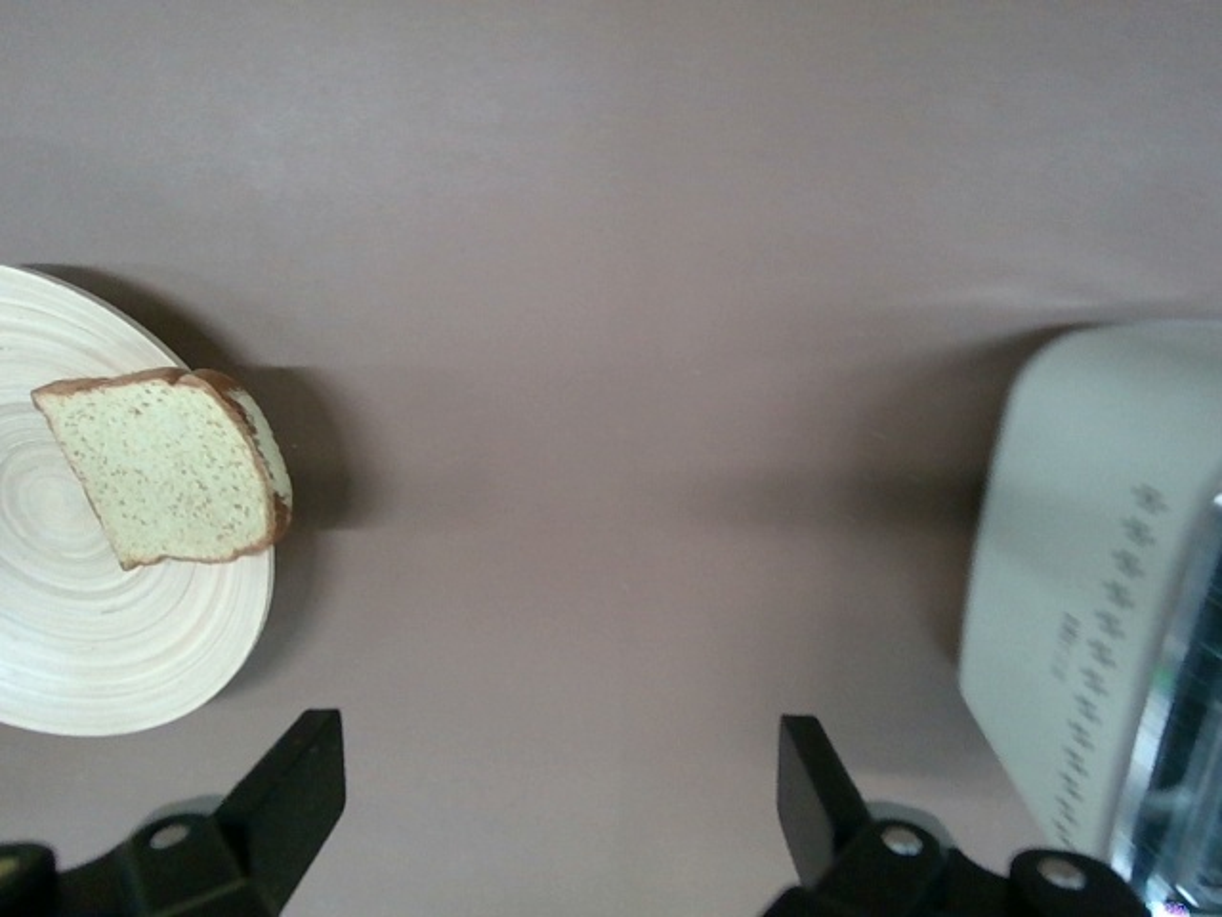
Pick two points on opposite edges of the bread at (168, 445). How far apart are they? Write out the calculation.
Physical size ≈ 10.9 cm
Endpoints: (131, 376), (229, 559)
Size in pixels = √((229 − 131)² + (559 − 376)²) = 208 px
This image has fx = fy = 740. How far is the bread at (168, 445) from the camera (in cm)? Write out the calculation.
Depth = focal length × physical size ÷ size in pixels = 740 × 10.9 ÷ 208 = 38.8 cm
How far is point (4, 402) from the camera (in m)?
0.430
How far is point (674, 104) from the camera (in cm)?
36.6
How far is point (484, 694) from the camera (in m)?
0.489
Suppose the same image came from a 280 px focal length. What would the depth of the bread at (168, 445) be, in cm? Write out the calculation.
Depth = focal length × physical size ÷ size in pixels = 280 × 10.9 ÷ 208 = 14.7 cm
